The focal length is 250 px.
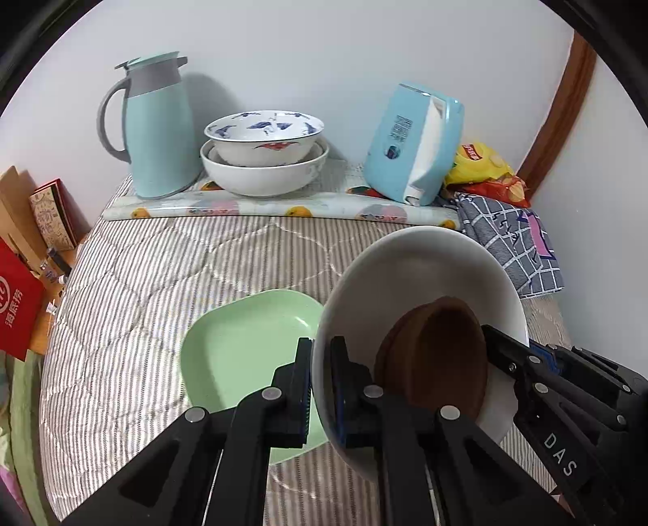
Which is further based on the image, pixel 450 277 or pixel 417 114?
pixel 417 114

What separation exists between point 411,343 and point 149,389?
250mm

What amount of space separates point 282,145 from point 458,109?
9.35 inches

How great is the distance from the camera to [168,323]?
0.24 meters

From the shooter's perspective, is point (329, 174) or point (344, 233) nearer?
point (344, 233)

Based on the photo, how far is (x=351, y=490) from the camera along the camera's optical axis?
0.17 metres

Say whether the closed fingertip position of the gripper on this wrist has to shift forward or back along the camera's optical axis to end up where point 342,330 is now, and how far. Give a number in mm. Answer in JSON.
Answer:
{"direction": "back", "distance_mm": 21}

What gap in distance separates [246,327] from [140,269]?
0.589 ft

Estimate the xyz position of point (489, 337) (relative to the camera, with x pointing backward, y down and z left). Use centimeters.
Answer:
(-11.5, 3.2, -9.7)

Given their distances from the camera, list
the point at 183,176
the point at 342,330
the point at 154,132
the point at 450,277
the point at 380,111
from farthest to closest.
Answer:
1. the point at 380,111
2. the point at 183,176
3. the point at 154,132
4. the point at 450,277
5. the point at 342,330

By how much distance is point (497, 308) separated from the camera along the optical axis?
0.389 ft

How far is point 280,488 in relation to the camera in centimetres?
16.4

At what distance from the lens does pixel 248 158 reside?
28.7cm

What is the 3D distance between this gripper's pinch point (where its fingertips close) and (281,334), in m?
0.11

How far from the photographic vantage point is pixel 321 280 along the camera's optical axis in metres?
0.30

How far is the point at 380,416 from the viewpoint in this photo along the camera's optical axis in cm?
6.6

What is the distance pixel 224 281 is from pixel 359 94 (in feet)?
1.33

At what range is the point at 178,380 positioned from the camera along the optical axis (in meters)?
0.21

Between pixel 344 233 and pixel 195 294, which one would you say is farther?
pixel 344 233

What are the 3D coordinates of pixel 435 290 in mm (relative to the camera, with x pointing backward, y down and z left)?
(-134, 5, -67)

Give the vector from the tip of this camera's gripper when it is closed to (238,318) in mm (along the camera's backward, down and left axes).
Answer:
(-96, 1, 78)

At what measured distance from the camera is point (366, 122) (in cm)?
41.5

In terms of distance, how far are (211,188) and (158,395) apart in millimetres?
321

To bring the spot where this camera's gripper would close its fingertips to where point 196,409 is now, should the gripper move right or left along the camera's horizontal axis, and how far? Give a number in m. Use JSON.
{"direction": "left", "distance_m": 0.040}

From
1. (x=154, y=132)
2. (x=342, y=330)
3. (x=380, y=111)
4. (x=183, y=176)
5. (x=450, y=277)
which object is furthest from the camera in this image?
(x=380, y=111)

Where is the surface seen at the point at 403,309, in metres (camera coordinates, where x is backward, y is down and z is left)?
(-0.130, 0.015, -0.045)

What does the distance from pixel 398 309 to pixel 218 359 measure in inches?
6.77
